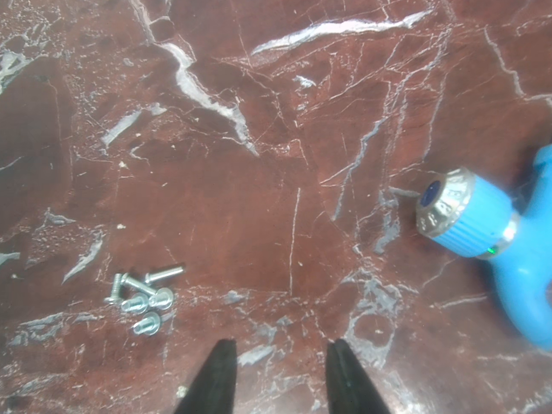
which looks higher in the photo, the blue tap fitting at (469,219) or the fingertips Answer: the blue tap fitting at (469,219)
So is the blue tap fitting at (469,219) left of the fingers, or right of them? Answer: right
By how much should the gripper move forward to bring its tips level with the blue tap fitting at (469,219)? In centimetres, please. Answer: 5.4
